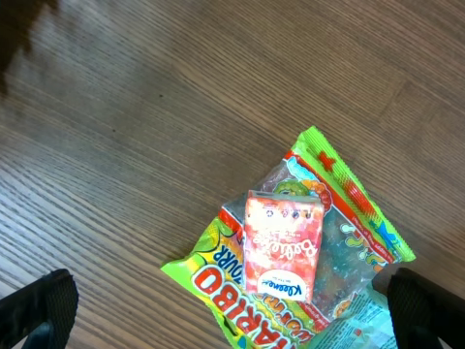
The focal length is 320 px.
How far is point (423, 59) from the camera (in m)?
0.26
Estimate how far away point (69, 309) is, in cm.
9.2
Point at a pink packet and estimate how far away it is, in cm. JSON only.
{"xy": [284, 217], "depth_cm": 20.7}
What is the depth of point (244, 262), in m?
0.22
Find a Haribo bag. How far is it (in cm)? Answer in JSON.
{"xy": [264, 321], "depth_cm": 24.9}
